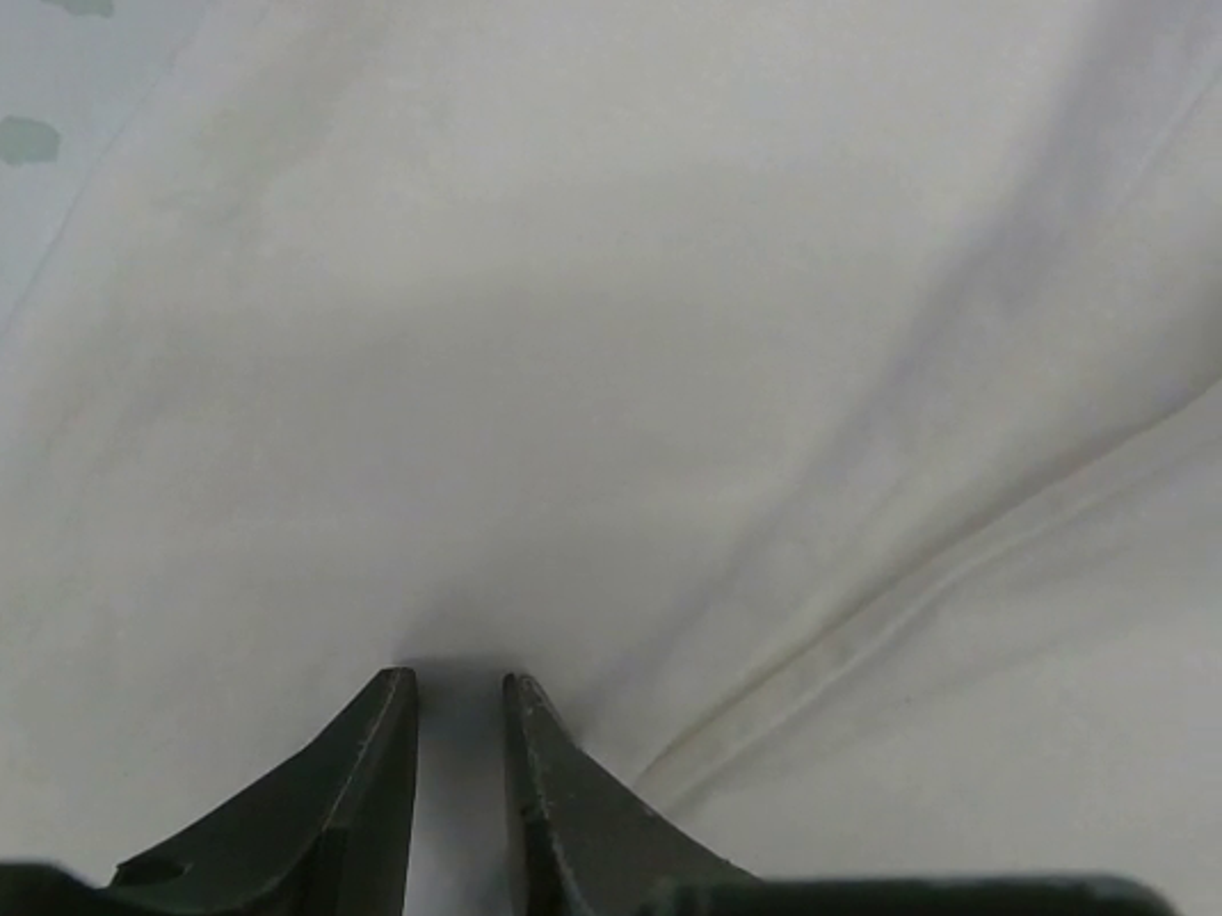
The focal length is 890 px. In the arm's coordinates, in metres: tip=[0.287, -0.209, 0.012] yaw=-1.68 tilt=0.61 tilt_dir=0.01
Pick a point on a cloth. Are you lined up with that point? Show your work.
Cloth: at (729, 366)
Spot straight below the gripper: (461, 686)
Gap right in the picture ≈ 0.041 m
Gap up in the picture ≈ 0.054 m
Picture right, in the arm's axes = (cos(yaw), sin(yaw)) = (cos(-1.68), sin(-1.68)) = (-0.109, -0.994)
Picture up, in the arm's axes = (-sin(yaw), cos(yaw)) = (0.994, -0.109)
Move = gap right × picture right + gap up × picture up = 0.041 × (-0.109, -0.994) + 0.054 × (0.994, -0.109) = (0.049, -0.047) m
New position = tip + move = (0.287, -0.209) + (0.049, -0.047) = (0.336, -0.256) m
Length of the move = √(0.049² + (-0.047)²) = 0.068 m
Lined up (within 0.02 m)? 0.068 ≥ 0.02, so no
